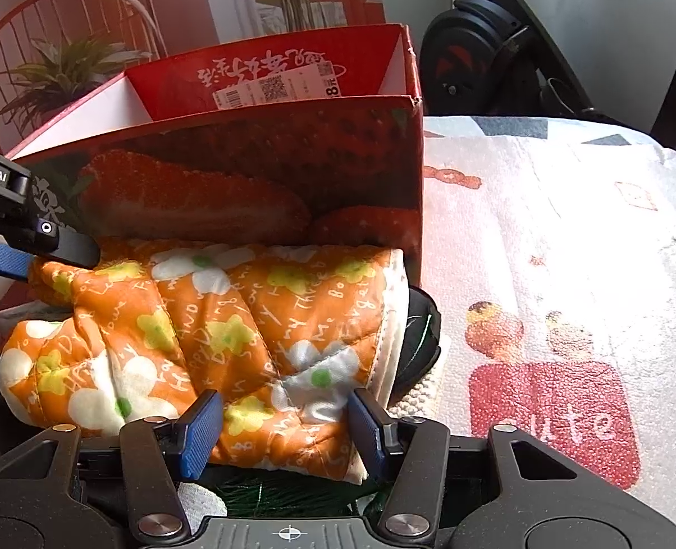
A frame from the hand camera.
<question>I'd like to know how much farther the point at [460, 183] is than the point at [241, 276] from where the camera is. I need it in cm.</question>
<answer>16.4 cm</answer>
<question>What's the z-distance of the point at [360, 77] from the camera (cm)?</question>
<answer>37.1 cm</answer>
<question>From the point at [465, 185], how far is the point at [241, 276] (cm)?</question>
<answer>23.9 cm</answer>
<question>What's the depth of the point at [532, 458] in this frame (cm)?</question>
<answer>7.8 cm</answer>
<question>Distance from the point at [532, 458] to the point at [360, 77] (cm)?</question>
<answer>37.1 cm</answer>
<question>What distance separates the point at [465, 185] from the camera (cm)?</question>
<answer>35.1 cm</answer>
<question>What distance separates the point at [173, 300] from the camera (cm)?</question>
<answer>17.9 cm</answer>
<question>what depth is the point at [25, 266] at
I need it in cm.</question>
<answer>18.8 cm</answer>
